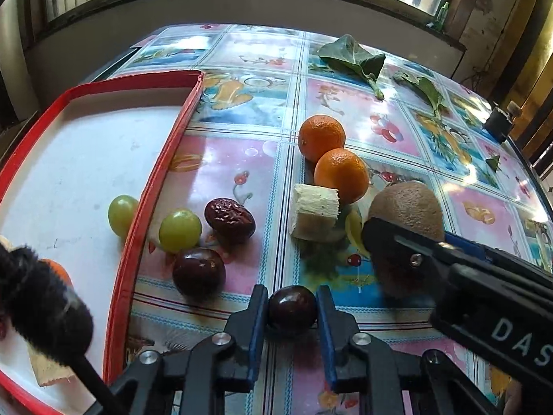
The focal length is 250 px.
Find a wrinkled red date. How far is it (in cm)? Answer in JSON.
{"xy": [229, 220], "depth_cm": 12.6}
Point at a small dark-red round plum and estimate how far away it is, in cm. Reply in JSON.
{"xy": [292, 309], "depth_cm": 10.3}
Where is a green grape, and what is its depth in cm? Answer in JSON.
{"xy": [180, 230], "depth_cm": 11.8}
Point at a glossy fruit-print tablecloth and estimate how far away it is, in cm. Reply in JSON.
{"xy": [231, 167], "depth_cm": 16.8}
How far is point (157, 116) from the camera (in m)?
0.184
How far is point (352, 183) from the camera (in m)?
0.141
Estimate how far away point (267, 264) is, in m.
0.135
